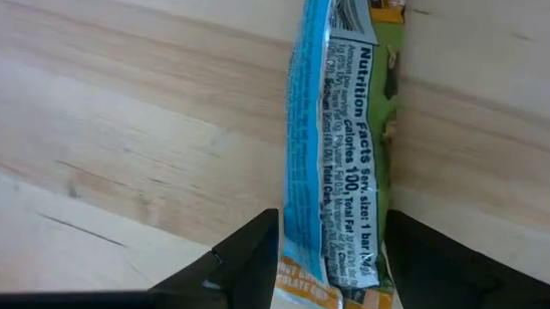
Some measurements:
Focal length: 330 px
Up or down, and how much, to bring the fingers in line with the bright blue foil-wrapped granola bar near <337, 174> in the wrist camera picture?
Options: 2.5cm down | 2.5cm up
Answer:
2.5cm up
